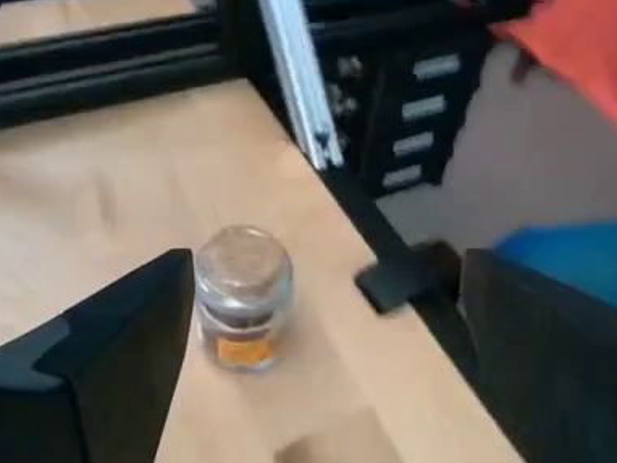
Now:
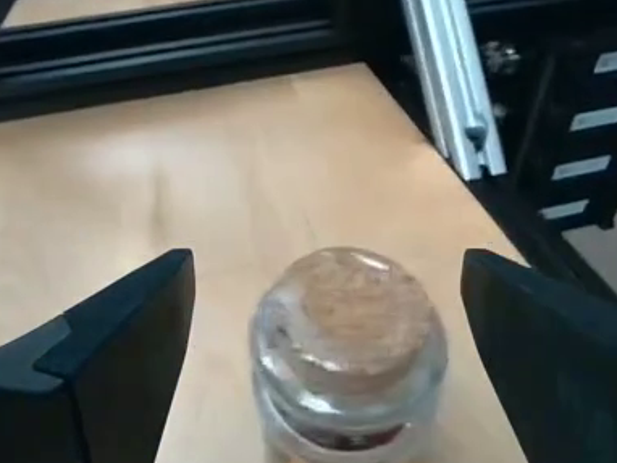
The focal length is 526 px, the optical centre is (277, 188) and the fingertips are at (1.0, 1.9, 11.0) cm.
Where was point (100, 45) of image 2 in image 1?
[36, 69]
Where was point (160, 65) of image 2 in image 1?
[91, 88]
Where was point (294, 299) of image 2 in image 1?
[215, 255]
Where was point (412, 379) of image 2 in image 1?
[277, 286]
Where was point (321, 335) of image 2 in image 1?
[229, 270]
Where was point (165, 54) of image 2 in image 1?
[92, 77]
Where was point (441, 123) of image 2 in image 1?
[300, 129]
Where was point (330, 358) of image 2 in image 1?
[235, 281]
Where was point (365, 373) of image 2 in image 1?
[253, 286]
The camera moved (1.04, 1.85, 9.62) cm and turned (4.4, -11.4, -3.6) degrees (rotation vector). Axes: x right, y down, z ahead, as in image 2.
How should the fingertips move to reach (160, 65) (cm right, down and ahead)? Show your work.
Same point in image 1: (91, 88)
Lens distortion: small
Without the rotation = (91, 88) rotated by (-4.4, 11.4, 3.6) degrees = (209, 125)
Shift in y = 125 − 65 = 60 px
Pixels from centre = 125 − 188 = -63 px
Depth = (focal length × move down − pixels from centre × move ahead) ÷ shift = (526 × 1.85 − (-63) × 9.62) ÷ 60 = (973.1 − (-606.06)) ÷ 60 = 1579.16 ÷ 60 = 26.3 cm
Right of the camera = (x − centre x) × depth ÷ focal length = (160 − 277) × 26.3 ÷ 526 = -5.8 cm
Down from the camera = (y − centre y) × depth ÷ focal length = (65 − 188) × 26.3 ÷ 526 = -6.2 cm
From the fingertips = (right, down, depth) − fingertips = (-5.8, -6.2, 26.3) − (1.0, 1.9, 11.0) = (-6.8, -8.1, 15.3) cm
Would the fingertips close on that exact spot? no
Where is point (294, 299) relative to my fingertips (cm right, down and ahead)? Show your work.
Same point in image 1: (215, 255)
Lens distortion: small
Without the rotation = (215, 255) rotated by (-4.4, 11.4, 3.6) degrees = (314, 295)
Shift in x = 314 − 294 = 20 px
Pixels from centre = 314 − 277 = 37 px
Depth = (focal length × move right − pixels from centre × move ahead) ÷ shift = (526 × 1.04 − 37 × 9.62) ÷ 20 = (547.04 − 355.94) ÷ 20 = 191.1 ÷ 20 = 9.6 cm
Right of the camera = (x − centre x) × depth ÷ focal length = (294 − 277) × 9.6 ÷ 526 = 0.3 cm
Down from the camera = (y − centre y) × depth ÷ focal length = (299 − 188) × 9.6 ÷ 526 = 2.0 cm
From the fingertips = (right, down, depth) − fingertips = (0.3, 2.0, 9.6) − (1.0, 1.9, 11.0) = (-0.7, 0.1, -1.4) cm
Would the fingertips close on that exact spot? yes
